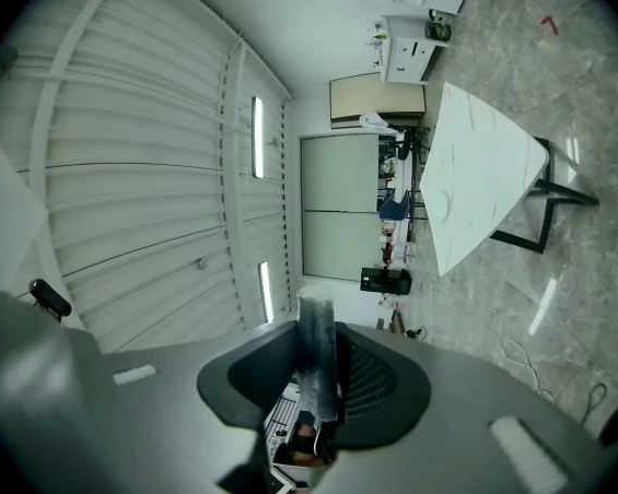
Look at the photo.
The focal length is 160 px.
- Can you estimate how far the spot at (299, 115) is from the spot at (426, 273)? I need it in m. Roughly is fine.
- 4.44 m.
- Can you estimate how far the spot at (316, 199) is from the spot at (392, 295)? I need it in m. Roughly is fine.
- 3.00 m.
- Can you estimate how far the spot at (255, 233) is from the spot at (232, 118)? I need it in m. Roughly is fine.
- 1.90 m.
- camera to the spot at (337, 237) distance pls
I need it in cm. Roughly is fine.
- 421 cm.
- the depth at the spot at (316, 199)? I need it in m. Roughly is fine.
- 4.12 m.
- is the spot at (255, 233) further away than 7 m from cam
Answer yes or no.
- No.
